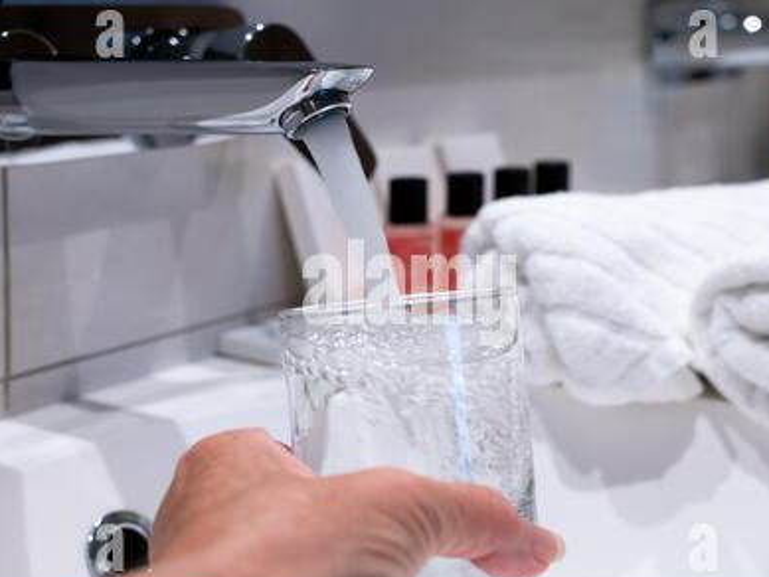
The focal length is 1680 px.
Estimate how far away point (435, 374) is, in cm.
50.0
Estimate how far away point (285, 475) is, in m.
0.503
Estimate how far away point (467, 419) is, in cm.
50.4
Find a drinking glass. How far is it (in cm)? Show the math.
Location: (416, 400)
Endpoints: (297, 309), (534, 502)
Apparent size = √((534 − 297)² + (502 − 309)²) = 306 px
Actual size ≈ 9.3 cm
Distance from the camera = focal length × actual size / apparent size = 1680 × 9.3 / 306 = 51.1 cm
